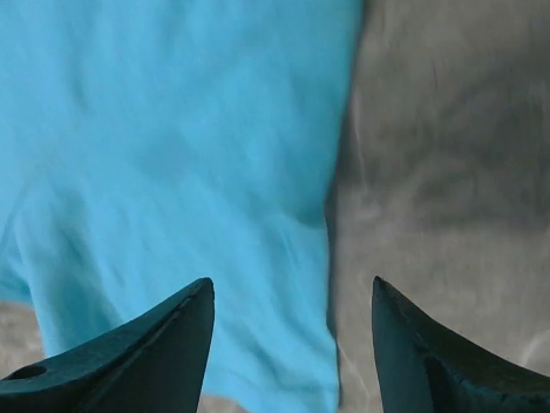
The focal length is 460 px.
### How far away does the spot at x=7, y=94 sit from the point where this was shot?
17.9 centimeters

### How far is the spot at x=171, y=350 from the spot at x=331, y=43?
9.8 centimeters

### If you stretched a string from the spot at x=81, y=230 straight to the spot at x=7, y=94, how long would it be?
5.9 centimeters

### Which is the closer of the two, the spot at x=171, y=350 or the spot at x=347, y=292?
The spot at x=171, y=350

### Compute the norm of the vector from the spot at x=100, y=196 to the spot at x=330, y=167.
9.5 centimeters

### distance from camera to the spot at x=330, y=167?
16.1 centimeters

### I'd like the distance from the camera to the spot at x=81, y=230.
20.1 centimeters

### Find the depth of the spot at x=100, y=196.
19.0 centimeters

